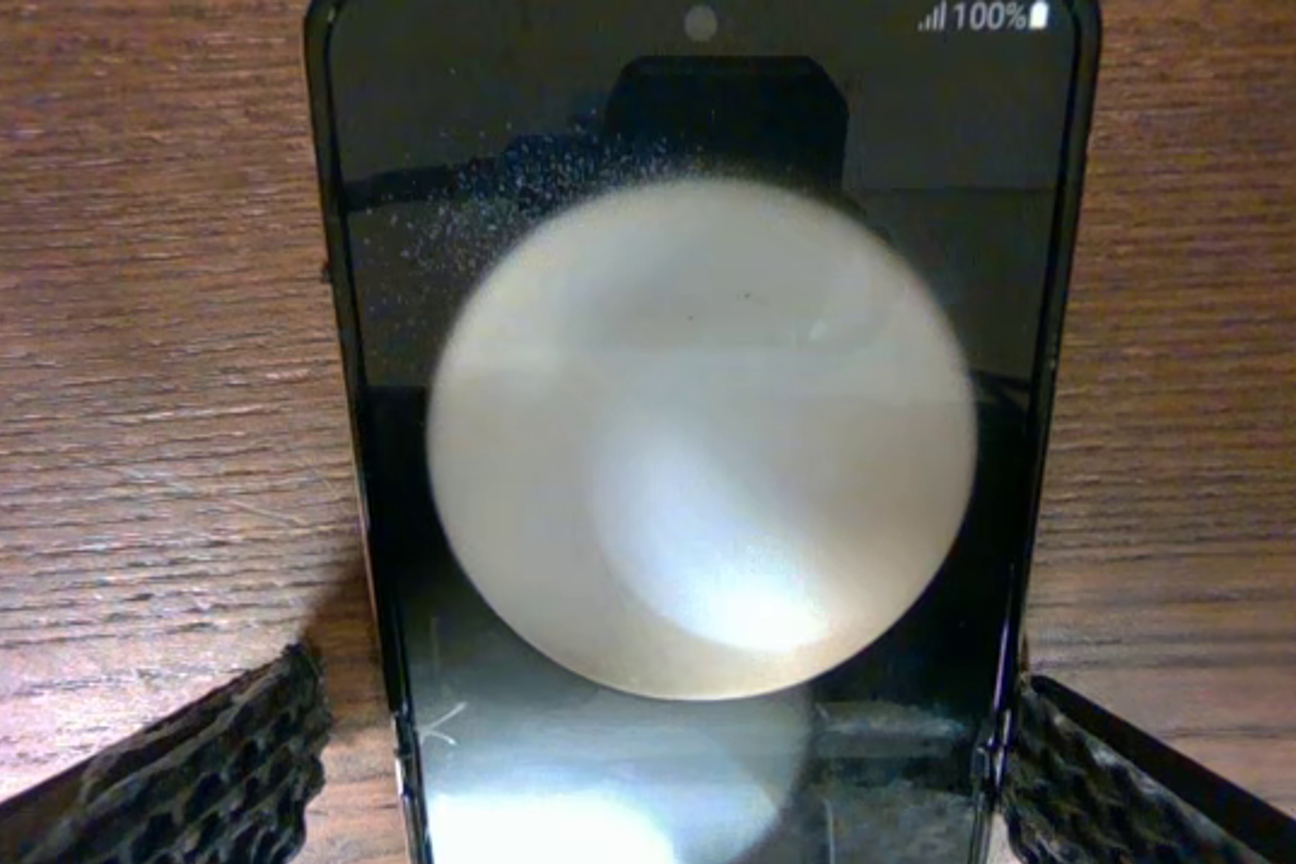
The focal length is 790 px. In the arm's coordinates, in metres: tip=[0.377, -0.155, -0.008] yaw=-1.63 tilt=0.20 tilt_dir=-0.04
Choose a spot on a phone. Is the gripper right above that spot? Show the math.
Phone: pixel (510, 109)
Where the gripper would land: (667, 713)
Offset right in the image ≈ -0.016 m
Offset up in the image ≈ 0.068 m
Image right, in the arm's axes = (cos(yaw), sin(yaw)) = (cos(-1.63), sin(-1.63)) = (-0.059, -0.998)
Image up, in the arm's axes = (-sin(yaw), cos(yaw)) = (0.998, -0.059)
Move = offset right × image right + offset up × image up = -0.016 × (-0.059, -0.998) + 0.068 × (0.998, -0.059) = (0.069, 0.012) m
New position = tip + move = (0.377, -0.155) + (0.069, 0.012) = (0.446, -0.143) m
Distance to move = √(0.069² + 0.012²) = 0.070 m
Lined up (within 0.02 m)? 0.070 ≥ 0.02, so no
